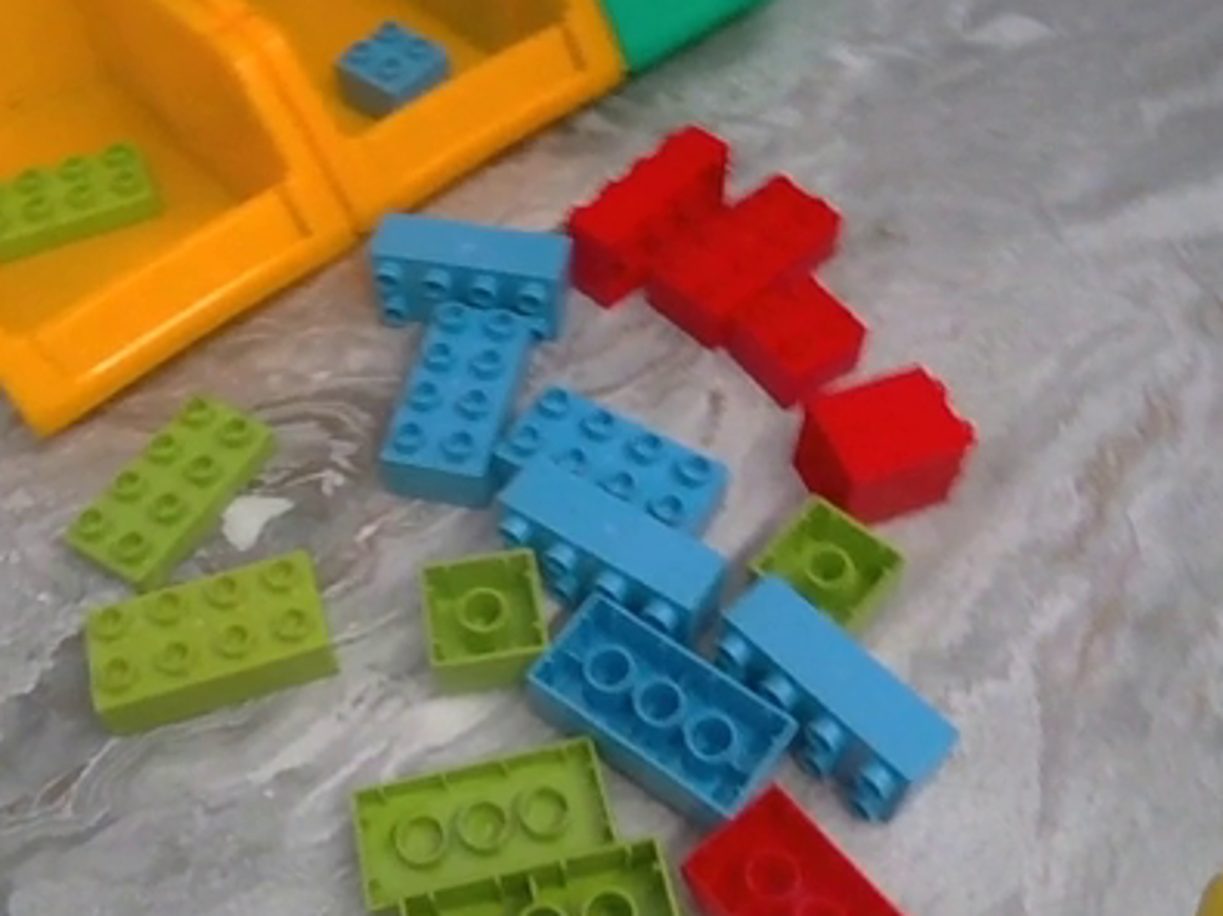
Operator: Guess the length of the green brick seen at 178,654.
Robot: 63 millimetres
Operator: Give me the depth of the small lime brick seen at 843,570.
Robot: 336 millimetres
Operator: Set the gripper width for the green brick seen at 178,654: how wide is it?
Robot: 35 millimetres
